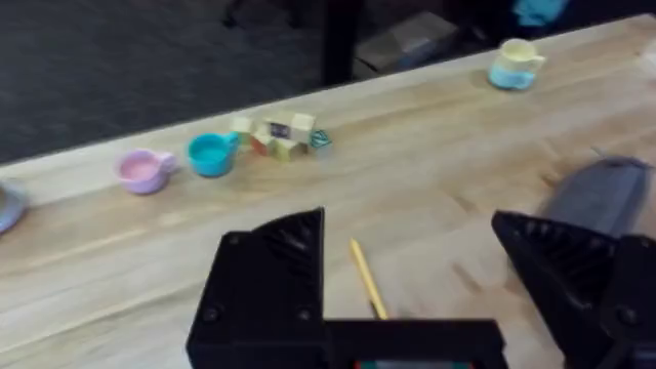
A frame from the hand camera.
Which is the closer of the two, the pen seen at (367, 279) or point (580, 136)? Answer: pen seen at (367, 279)
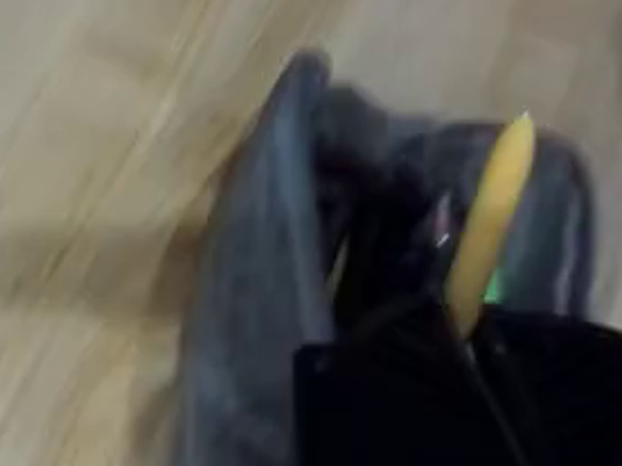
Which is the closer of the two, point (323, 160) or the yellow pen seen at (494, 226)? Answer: yellow pen seen at (494, 226)
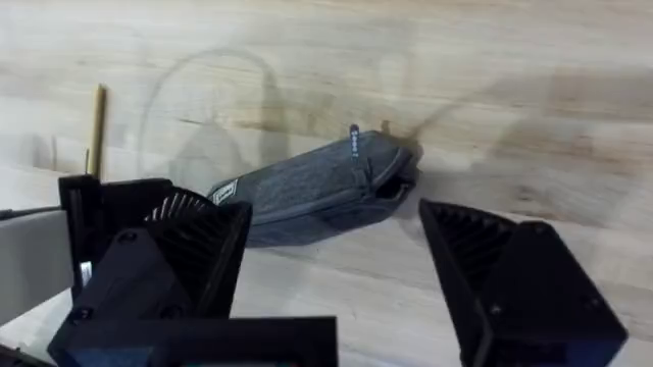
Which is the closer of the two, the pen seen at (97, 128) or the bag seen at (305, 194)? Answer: bag
